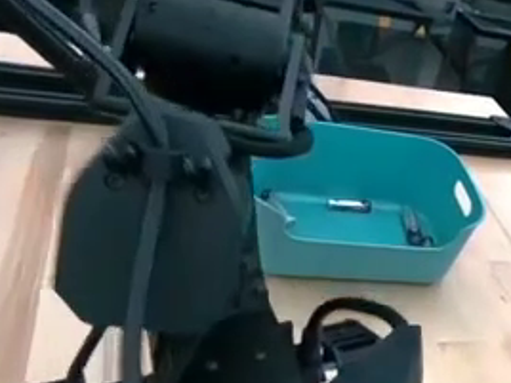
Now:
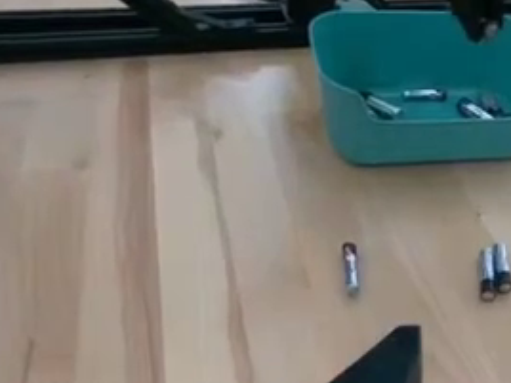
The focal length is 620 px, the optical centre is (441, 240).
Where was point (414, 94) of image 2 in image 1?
[339, 203]
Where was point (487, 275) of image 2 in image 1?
out of view
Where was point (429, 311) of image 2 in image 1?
out of view
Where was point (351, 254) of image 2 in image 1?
hidden
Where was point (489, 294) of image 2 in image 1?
out of view
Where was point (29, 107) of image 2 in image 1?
out of view
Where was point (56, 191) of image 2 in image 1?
out of view
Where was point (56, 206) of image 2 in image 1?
out of view
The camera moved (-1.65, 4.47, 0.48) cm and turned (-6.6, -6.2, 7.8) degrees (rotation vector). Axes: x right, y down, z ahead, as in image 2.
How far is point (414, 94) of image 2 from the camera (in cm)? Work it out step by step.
Match in image 1: (339, 203)
Lens distortion: small
Without the rotation = (339, 203) rotated by (6.6, 6.2, -7.8) degrees = (397, 141)
Parallax in y = 141 - 94 = 47 px
Pixels from centre = 141 - 240 = -99 px
Depth = (focal length * move down - pixels from centre * move ahead) / parallax = (620 * 4.47 - (-99) * 0.48) / 47 = (2771.4 - (-47.52)) / 47 = 2818.92 / 47 = 60.0 cm
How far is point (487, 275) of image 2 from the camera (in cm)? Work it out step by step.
Match in image 1: out of view, so can't triangulate
Estimated depth ≈ 42.7 cm
